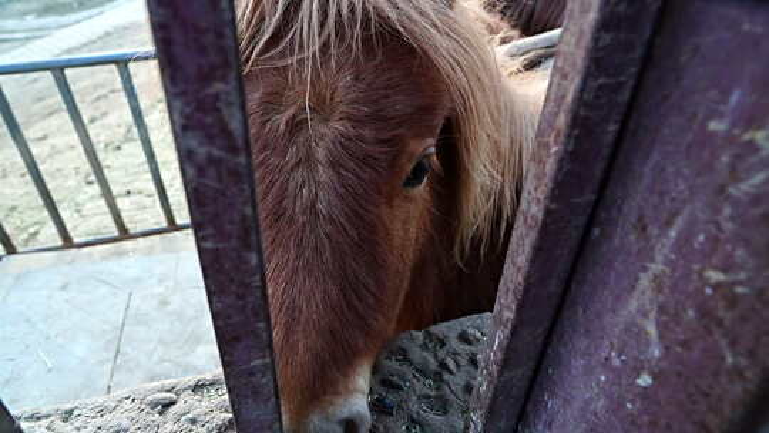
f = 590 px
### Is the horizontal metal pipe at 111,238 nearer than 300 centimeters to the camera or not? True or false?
true

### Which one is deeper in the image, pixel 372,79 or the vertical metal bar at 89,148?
the vertical metal bar at 89,148

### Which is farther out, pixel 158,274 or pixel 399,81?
pixel 158,274

